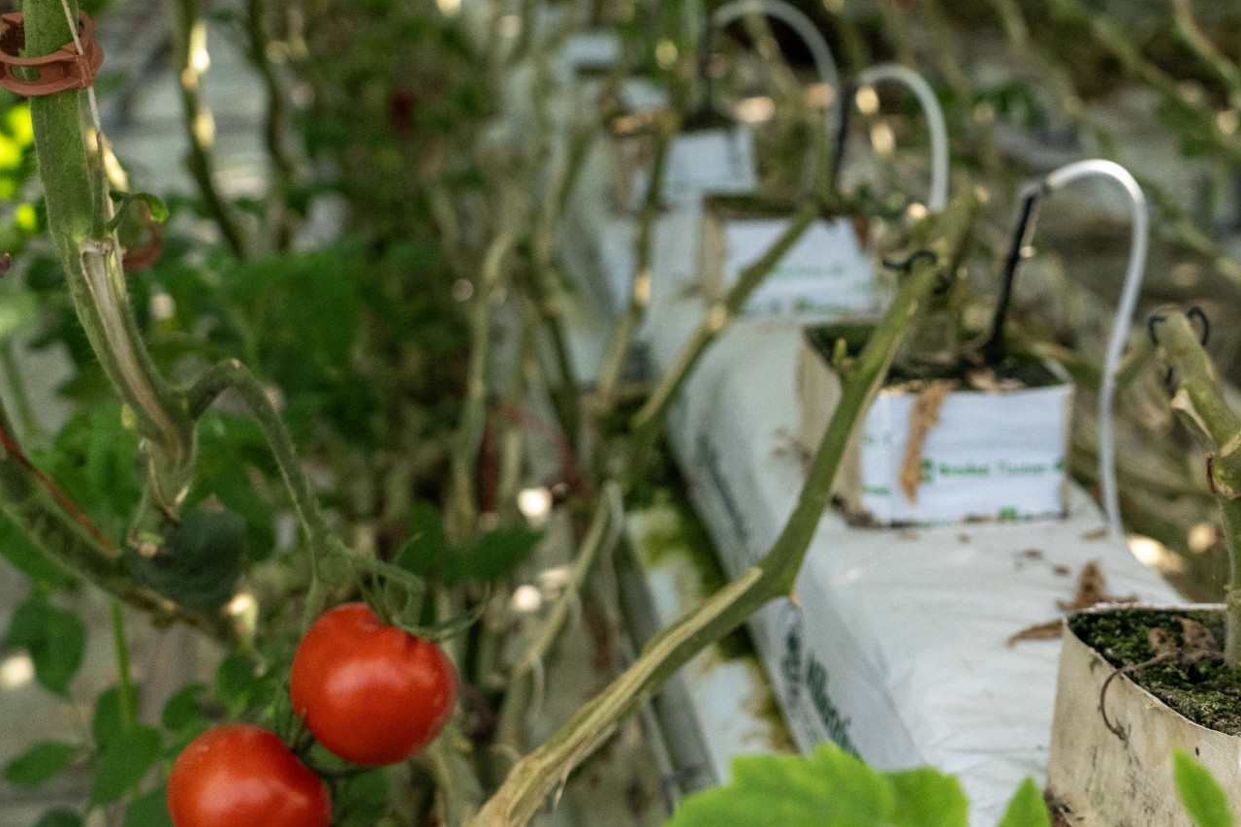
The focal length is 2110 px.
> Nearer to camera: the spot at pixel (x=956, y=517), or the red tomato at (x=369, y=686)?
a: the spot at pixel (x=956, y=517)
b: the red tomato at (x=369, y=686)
b
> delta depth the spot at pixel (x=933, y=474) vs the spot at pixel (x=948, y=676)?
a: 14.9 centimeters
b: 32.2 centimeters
a
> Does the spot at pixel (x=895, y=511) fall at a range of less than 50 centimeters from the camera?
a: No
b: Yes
a
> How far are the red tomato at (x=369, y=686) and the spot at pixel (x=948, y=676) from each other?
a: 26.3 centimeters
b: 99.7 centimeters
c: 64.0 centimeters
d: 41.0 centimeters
a
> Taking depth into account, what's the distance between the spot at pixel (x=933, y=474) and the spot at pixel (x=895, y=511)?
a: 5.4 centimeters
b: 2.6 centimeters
b
